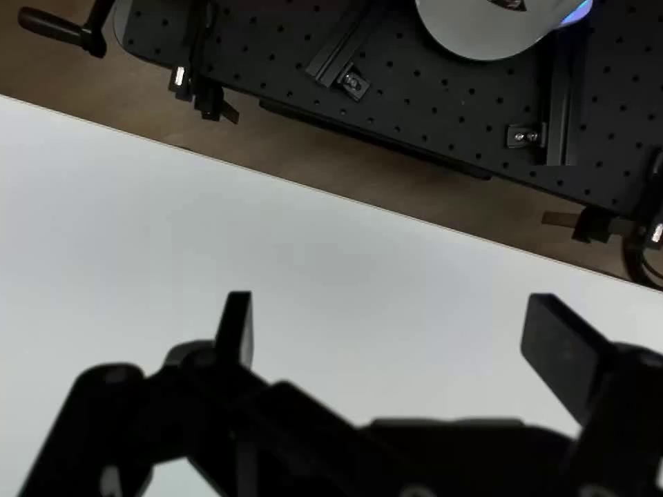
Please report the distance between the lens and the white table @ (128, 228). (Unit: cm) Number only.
60

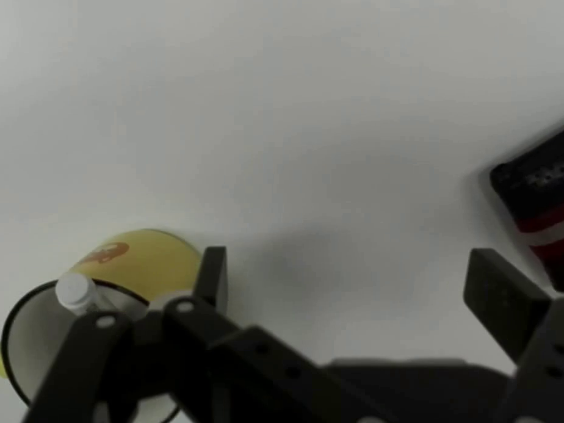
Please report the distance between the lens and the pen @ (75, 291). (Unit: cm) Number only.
20

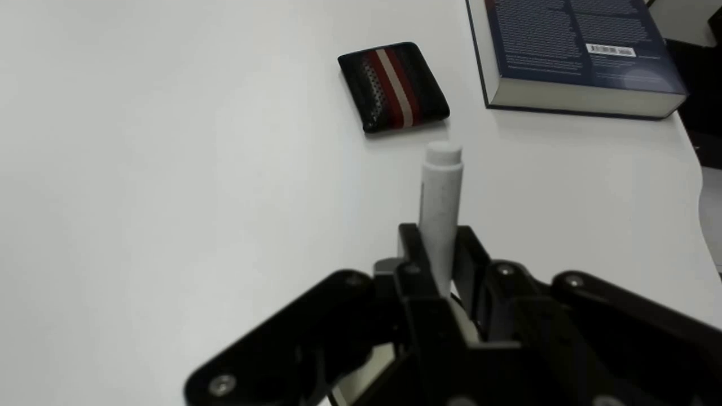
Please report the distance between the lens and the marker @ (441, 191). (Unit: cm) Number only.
15

